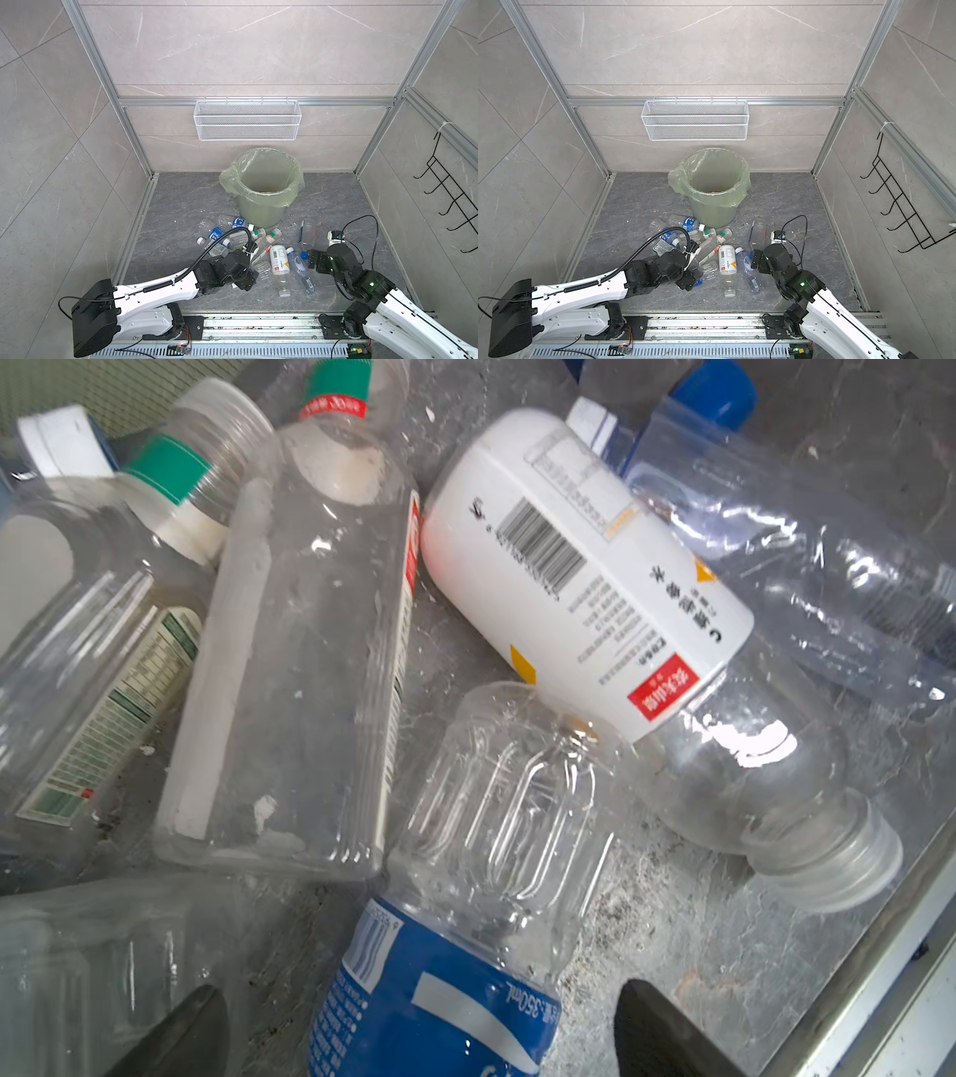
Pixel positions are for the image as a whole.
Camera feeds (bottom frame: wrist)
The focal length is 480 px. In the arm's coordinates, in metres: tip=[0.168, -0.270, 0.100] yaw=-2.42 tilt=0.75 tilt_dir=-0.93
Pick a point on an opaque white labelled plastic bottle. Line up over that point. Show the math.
Opaque white labelled plastic bottle: at (578, 555)
Where the gripper would land: (412, 993)
Gap right in the picture ≈ 0.051 m
Gap up in the picture ≈ 0.114 m
Picture right, in the arm's axes = (cos(yaw), sin(yaw)) = (cos(-2.42), sin(-2.42)) = (-0.751, -0.661)
Picture up, in the arm's axes = (-sin(yaw), cos(yaw)) = (0.661, -0.751)
Move = gap right * picture right + gap up * picture up = 0.051 * (-0.751, -0.661) + 0.114 * (0.661, -0.751) = (0.037, -0.119) m
New position = tip + move = (0.168, -0.270) + (0.037, -0.119) = (0.205, -0.389) m
Length of the move = sqrt(0.037^2 + (-0.119)^2) = 0.125 m
Lined up already (within 0.02 m)? 0.125 >= 0.02, so no
